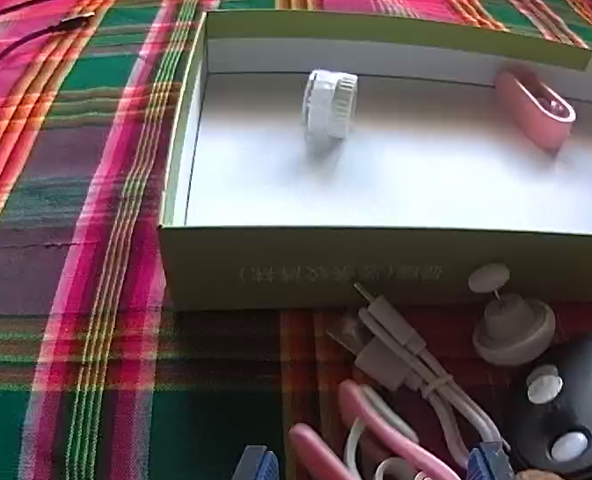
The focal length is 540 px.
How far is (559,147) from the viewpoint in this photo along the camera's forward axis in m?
0.24

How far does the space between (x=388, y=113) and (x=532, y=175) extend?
70 millimetres

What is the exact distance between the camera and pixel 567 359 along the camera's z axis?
137mm

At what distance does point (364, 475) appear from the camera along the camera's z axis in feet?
0.41

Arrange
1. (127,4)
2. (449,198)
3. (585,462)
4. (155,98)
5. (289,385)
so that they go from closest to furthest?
(585,462), (289,385), (449,198), (155,98), (127,4)

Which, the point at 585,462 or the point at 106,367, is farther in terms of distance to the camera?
the point at 106,367

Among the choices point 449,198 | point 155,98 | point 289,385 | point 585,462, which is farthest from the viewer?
point 155,98

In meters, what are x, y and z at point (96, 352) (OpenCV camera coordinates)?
(-0.061, 0.032, 0.153)

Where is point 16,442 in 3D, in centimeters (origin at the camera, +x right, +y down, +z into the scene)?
(-8.1, 5.3, 13.2)

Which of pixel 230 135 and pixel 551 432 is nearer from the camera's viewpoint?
pixel 551 432

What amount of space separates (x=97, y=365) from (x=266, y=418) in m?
0.05

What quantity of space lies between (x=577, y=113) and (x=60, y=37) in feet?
1.00

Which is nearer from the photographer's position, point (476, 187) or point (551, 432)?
point (551, 432)

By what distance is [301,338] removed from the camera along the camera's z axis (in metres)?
0.16

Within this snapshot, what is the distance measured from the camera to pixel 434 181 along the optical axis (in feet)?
0.70

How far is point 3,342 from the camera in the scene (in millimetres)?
153

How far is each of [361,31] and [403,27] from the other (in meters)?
0.02

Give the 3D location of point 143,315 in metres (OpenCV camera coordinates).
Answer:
(-0.047, 0.022, 0.162)

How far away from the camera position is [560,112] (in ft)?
0.77

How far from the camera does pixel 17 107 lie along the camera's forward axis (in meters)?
0.24

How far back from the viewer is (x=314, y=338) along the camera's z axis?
159 millimetres

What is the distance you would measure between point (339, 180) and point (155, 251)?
2.95 inches

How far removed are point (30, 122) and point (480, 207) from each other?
0.21m
